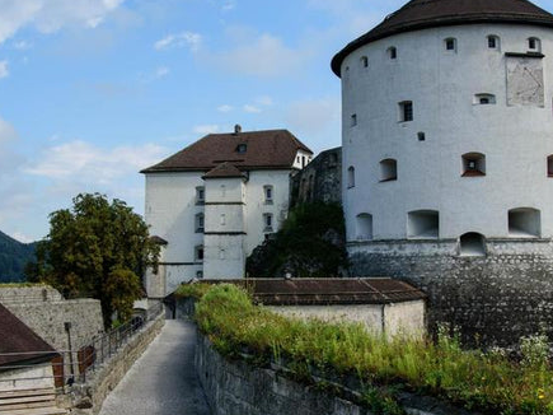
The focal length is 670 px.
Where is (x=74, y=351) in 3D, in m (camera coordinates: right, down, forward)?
(-7.35, 5.26, 24.03)

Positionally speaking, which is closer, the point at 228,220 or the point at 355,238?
the point at 355,238

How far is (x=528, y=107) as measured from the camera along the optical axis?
2640 cm

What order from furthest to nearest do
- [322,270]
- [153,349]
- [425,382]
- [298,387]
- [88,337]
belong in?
1. [322,270]
2. [88,337]
3. [153,349]
4. [298,387]
5. [425,382]

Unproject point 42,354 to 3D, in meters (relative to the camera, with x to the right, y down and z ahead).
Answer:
(-5.33, 3.36, 15.06)

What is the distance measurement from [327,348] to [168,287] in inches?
1615

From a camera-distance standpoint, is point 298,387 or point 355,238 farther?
point 355,238

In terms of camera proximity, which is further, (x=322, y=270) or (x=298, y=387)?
(x=322, y=270)

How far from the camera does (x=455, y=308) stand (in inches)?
1008

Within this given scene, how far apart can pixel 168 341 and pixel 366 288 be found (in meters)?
7.25

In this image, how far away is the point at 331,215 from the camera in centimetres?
3288

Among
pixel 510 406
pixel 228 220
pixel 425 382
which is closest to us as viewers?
pixel 510 406

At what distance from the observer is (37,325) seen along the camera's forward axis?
22.7 meters

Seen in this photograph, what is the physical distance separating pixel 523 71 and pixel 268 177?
21924 millimetres

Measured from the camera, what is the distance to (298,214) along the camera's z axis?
3545 centimetres

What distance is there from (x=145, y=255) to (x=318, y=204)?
938cm

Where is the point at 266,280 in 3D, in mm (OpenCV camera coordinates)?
(-354, 2556, 23068)

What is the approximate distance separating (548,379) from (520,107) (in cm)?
2279

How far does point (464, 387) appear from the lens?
5.71 meters

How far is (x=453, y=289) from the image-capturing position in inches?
1015

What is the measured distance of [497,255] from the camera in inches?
1012

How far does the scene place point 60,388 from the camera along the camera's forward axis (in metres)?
10.7

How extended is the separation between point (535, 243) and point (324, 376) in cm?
2084
